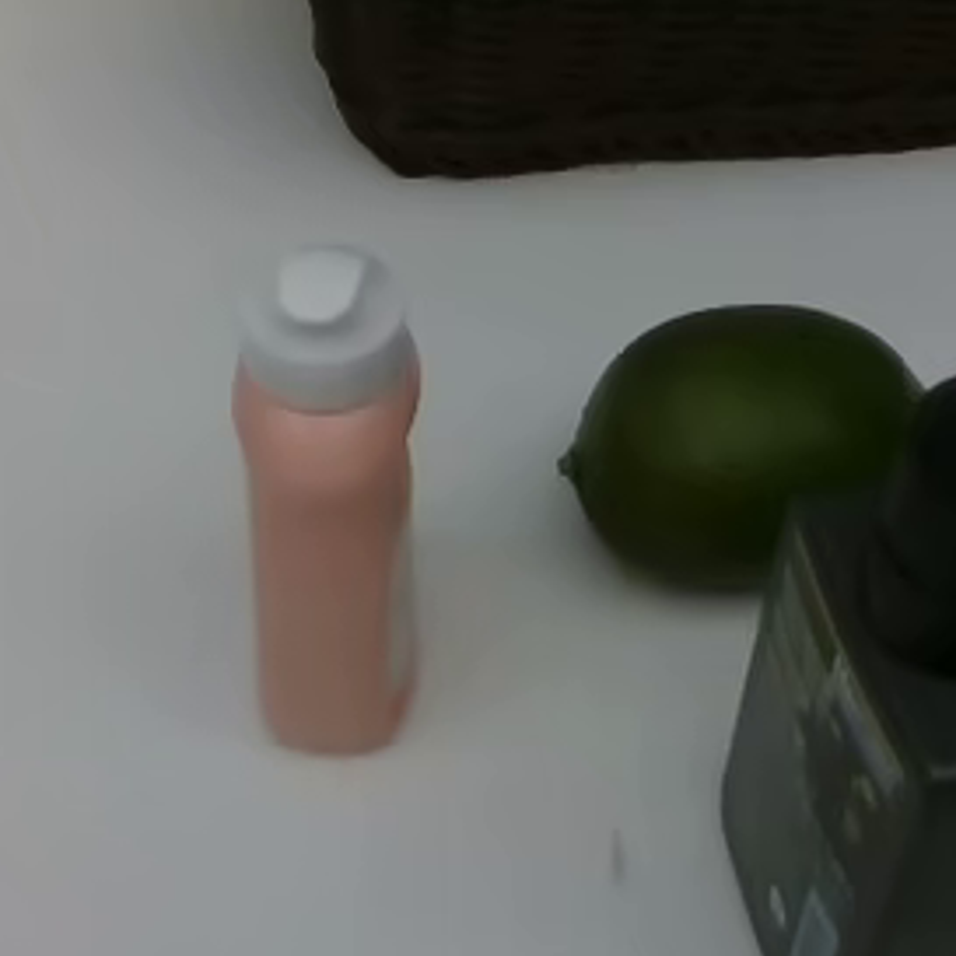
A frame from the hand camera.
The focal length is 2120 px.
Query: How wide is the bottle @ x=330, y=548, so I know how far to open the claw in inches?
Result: 1 inch.
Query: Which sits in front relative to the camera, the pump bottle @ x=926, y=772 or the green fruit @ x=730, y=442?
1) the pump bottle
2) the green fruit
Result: 1)
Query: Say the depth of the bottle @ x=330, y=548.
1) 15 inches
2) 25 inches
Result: 1)
